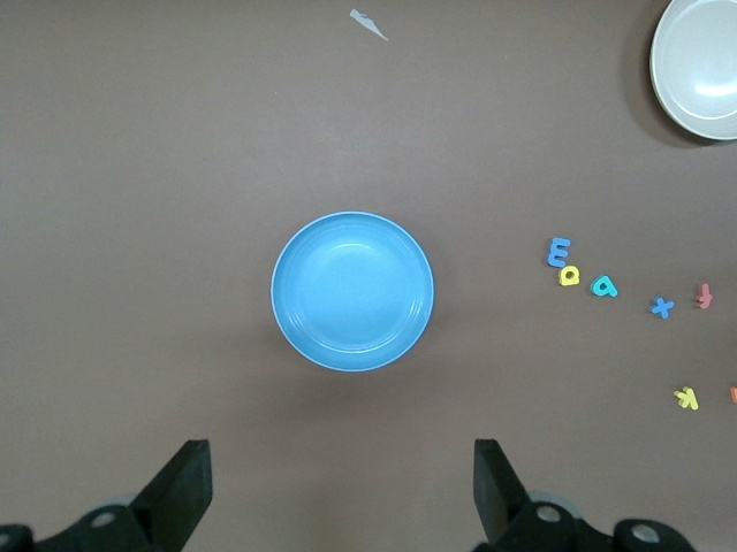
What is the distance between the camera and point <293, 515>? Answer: 60.2 cm
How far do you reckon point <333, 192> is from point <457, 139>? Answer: 16.7 cm
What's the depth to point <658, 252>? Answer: 58.0 cm
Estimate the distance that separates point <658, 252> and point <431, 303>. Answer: 31.2 cm
